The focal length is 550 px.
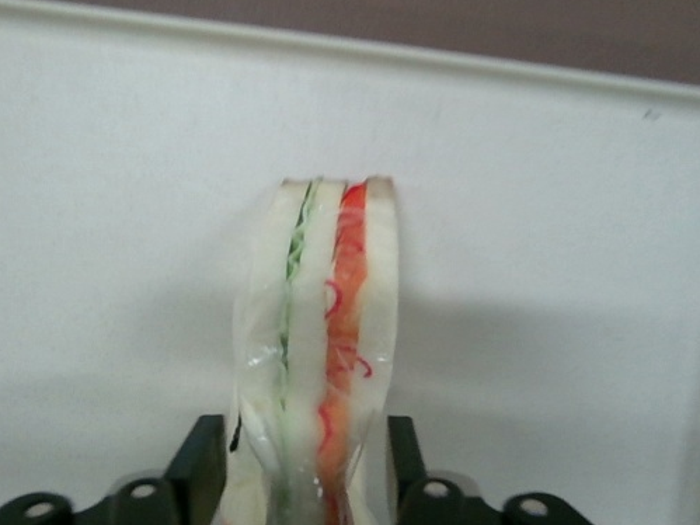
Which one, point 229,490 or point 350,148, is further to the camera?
point 350,148

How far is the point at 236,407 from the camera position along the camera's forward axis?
18.9 cm

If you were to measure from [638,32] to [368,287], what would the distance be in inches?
6.45

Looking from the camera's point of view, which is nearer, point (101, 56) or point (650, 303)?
point (101, 56)

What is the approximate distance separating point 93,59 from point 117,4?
24mm

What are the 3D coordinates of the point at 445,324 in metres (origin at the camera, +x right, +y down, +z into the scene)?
(0.040, 0.026, 0.229)

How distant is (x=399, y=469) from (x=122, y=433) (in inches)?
5.85

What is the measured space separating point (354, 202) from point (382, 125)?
48 mm

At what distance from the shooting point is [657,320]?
235mm

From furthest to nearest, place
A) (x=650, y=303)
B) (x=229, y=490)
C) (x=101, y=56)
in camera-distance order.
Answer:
(x=650, y=303)
(x=101, y=56)
(x=229, y=490)

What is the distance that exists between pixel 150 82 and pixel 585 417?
0.754 ft

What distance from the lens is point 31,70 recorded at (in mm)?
212

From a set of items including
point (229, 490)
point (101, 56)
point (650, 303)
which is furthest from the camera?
point (650, 303)

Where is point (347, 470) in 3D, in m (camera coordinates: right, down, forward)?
(-0.001, 0.061, 0.159)

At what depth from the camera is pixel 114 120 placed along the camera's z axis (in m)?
0.215

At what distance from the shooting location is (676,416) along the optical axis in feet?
0.783

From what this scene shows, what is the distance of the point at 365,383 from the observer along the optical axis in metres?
0.164

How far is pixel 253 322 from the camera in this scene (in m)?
0.169

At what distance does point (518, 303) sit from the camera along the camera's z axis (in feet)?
0.756

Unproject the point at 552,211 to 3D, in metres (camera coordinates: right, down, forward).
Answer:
(0.085, -0.021, 0.228)

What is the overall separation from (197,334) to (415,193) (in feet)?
0.353

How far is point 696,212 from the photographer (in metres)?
0.232
